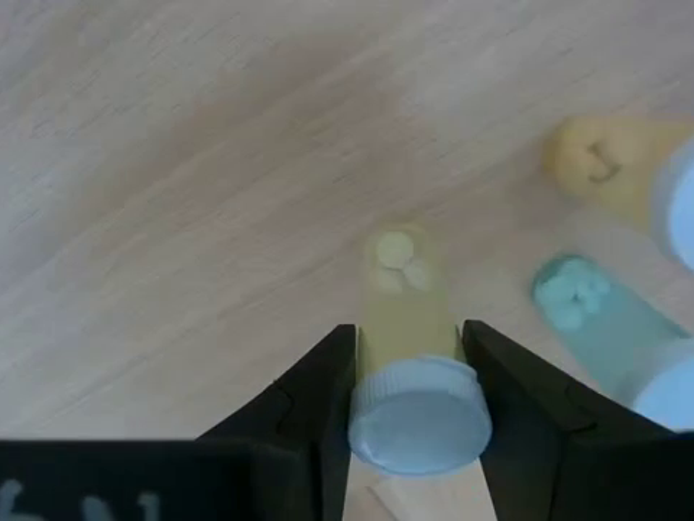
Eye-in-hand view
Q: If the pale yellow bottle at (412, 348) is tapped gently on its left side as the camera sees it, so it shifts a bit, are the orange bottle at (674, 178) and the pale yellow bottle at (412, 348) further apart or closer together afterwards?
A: Closer together.
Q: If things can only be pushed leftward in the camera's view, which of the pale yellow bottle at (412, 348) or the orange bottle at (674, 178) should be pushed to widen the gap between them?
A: The pale yellow bottle.
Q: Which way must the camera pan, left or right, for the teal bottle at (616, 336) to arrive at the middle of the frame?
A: Right.
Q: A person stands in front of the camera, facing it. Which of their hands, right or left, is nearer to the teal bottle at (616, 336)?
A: Left.
